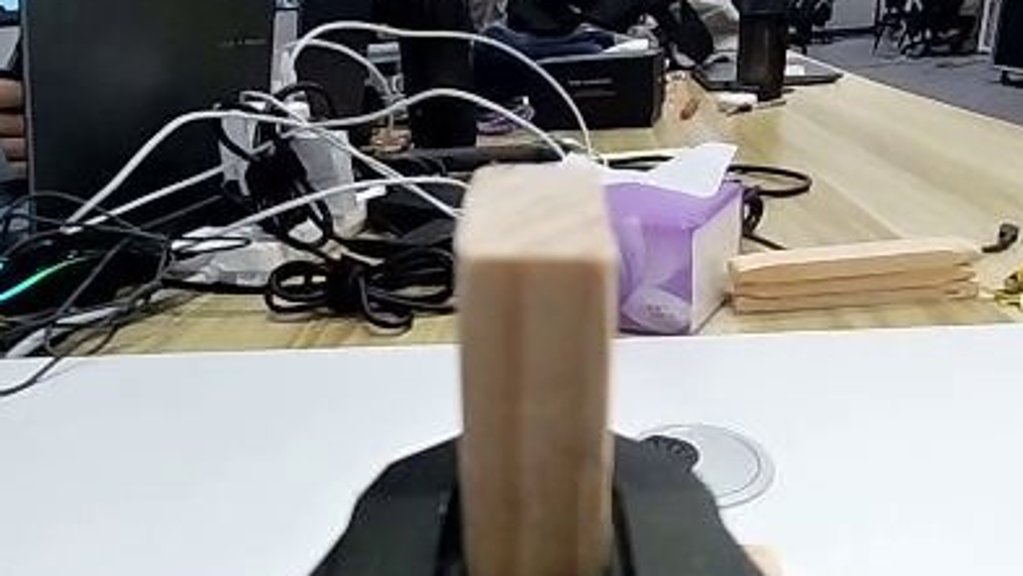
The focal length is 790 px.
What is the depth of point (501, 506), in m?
0.068
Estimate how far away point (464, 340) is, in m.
0.065
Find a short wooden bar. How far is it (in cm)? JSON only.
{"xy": [540, 410], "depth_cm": 6.6}
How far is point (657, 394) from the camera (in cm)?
29.5
